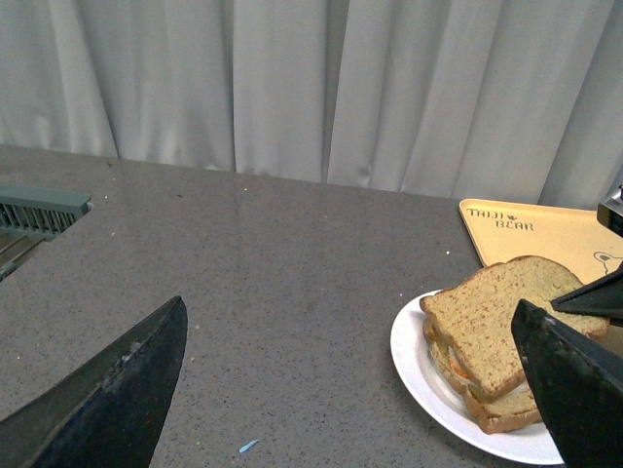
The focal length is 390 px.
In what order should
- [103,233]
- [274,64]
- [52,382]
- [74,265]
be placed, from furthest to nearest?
[274,64] → [103,233] → [74,265] → [52,382]

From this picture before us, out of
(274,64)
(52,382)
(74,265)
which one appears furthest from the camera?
(274,64)

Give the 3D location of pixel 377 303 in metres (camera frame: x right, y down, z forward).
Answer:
(0.082, 0.079, 0.480)

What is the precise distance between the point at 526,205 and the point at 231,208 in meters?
0.53

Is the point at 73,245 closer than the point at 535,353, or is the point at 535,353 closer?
the point at 535,353

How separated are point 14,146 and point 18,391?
0.71 meters

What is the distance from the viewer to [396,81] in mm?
631

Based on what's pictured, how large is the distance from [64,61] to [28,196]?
25.7 centimetres

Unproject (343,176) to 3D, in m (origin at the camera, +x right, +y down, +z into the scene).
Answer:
(0.061, -0.119, 0.738)

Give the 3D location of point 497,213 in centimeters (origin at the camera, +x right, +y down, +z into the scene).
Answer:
(33.2, -4.8, 68.8)

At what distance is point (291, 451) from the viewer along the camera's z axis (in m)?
0.32

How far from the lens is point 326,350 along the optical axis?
1.354 feet

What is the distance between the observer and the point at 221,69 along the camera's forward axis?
2.221 feet

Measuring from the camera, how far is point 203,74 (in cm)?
68.0

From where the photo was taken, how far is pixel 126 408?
2.81 inches

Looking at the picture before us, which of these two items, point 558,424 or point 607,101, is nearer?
point 558,424

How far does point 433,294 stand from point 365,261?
13.8 cm

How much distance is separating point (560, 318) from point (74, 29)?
83.1 centimetres

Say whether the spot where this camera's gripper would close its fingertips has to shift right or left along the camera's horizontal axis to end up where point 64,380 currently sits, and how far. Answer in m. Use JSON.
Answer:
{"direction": "left", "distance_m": 0.054}

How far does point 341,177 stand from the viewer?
29.15 inches

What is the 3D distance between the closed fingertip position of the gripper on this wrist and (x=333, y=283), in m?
0.41

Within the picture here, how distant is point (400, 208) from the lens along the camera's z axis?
27.59 inches

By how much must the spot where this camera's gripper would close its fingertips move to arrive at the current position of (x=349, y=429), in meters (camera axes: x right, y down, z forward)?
(0.024, 0.148, 0.238)

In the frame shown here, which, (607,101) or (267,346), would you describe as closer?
(267,346)

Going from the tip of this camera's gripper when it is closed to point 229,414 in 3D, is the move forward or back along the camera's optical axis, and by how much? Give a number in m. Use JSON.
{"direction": "forward", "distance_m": 0.242}

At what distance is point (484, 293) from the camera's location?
0.39 meters

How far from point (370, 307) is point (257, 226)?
23.7 cm
